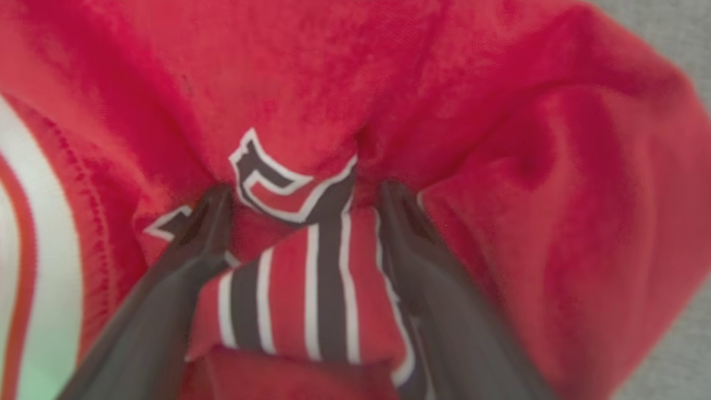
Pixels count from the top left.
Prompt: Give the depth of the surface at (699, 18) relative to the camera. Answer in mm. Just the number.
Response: 87

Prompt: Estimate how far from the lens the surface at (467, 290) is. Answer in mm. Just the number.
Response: 73

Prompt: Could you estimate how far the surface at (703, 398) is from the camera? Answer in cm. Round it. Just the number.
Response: 12

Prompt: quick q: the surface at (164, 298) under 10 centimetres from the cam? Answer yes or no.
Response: yes

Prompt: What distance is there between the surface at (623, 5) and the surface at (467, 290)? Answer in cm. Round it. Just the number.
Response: 8

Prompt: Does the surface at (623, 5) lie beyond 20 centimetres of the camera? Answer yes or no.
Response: no

